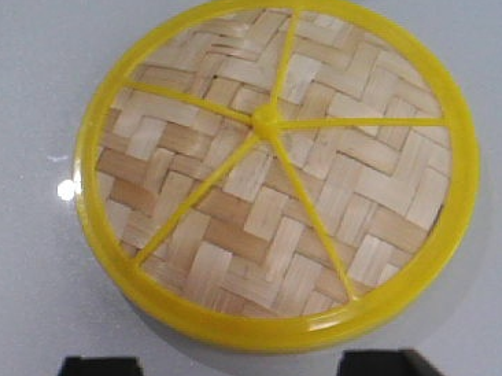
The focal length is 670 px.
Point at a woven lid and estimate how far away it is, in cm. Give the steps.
Pixel: (277, 153)
Edge pixels: (76, 172), (476, 172)
Size in the image = 476 - 76 = 400 px
Actual size ≈ 22.0 cm
Distance = focal length × actual size / size in the image = 670 × 22.0 / 400 = 36.9 cm
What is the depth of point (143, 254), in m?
0.354
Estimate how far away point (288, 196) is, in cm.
34.8
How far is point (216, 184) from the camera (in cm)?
35.4
